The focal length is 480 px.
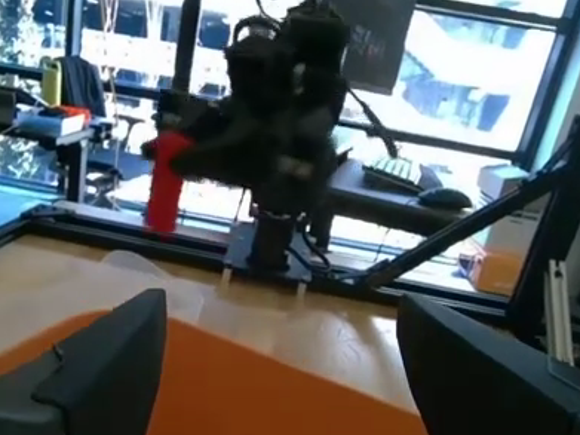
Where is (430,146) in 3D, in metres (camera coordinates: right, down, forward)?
(0.984, -0.503, 3.549)

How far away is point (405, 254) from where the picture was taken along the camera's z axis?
71.1cm

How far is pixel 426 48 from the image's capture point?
3.38 metres

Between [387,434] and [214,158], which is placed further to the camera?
[214,158]

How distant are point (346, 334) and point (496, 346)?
552 millimetres

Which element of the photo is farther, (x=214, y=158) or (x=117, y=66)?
(x=117, y=66)

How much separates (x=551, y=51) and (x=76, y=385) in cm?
391.3

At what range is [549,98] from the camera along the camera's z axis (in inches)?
135.05

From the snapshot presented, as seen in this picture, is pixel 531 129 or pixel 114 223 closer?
pixel 114 223

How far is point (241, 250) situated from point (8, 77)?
3287mm

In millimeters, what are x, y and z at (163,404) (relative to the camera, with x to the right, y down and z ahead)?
(-86, 128, 317)

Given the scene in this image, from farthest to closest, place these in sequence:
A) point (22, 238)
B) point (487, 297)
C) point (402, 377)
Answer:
1. point (487, 297)
2. point (22, 238)
3. point (402, 377)

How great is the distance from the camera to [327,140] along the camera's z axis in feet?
1.53

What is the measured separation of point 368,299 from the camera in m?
0.72

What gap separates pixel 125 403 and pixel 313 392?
0.23m

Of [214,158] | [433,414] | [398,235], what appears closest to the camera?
[433,414]

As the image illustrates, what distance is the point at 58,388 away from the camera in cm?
5.9

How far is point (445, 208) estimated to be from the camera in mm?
1107

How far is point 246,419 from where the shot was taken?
11.89 inches

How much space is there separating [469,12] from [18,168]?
327.5cm

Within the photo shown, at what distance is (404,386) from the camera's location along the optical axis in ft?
1.75

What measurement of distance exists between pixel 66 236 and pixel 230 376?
50.1 centimetres

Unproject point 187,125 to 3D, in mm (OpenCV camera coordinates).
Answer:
(-97, -86, 446)
